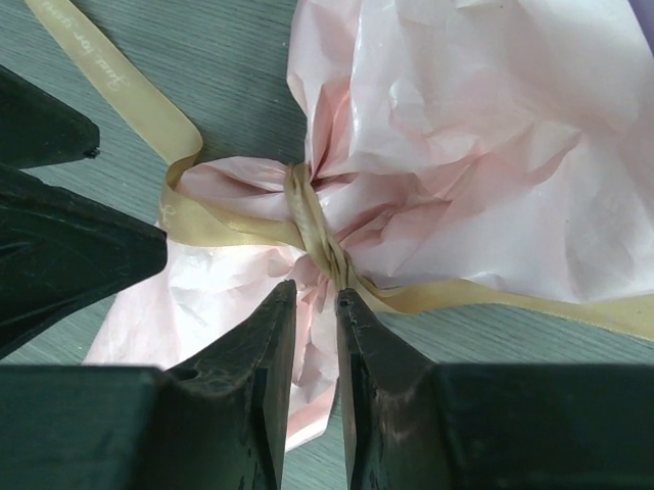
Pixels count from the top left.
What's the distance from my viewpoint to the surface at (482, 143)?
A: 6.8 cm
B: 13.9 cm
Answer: B
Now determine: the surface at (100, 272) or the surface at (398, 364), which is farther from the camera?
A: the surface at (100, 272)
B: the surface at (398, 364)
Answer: A
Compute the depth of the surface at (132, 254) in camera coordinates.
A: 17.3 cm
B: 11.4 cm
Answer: B
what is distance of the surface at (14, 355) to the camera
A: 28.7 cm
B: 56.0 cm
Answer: A
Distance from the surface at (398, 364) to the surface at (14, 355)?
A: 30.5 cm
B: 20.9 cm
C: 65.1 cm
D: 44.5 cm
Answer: A
